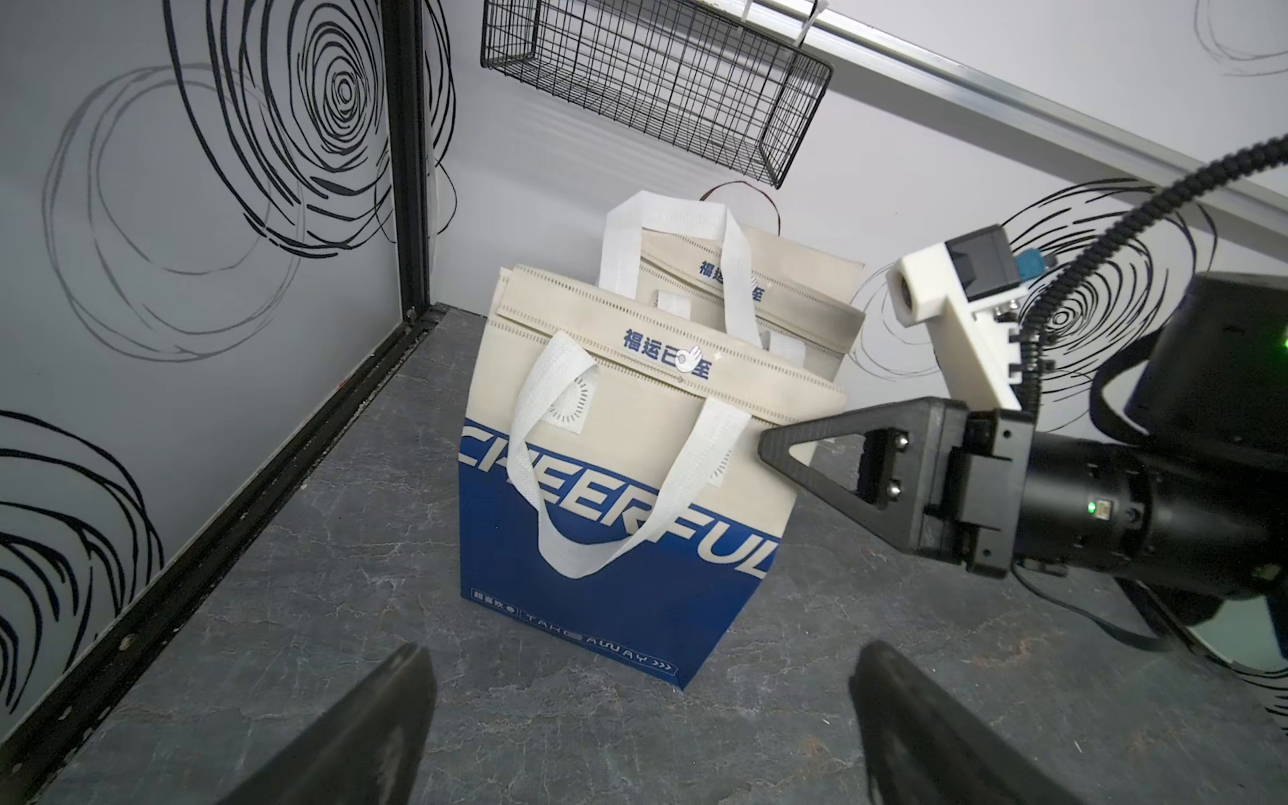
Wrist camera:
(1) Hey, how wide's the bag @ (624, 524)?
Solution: Around 7.5 inches across.
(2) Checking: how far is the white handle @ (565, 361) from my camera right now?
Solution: That's 9.4 inches.
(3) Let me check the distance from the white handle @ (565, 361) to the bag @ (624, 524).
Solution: Estimated: 3.8 inches.
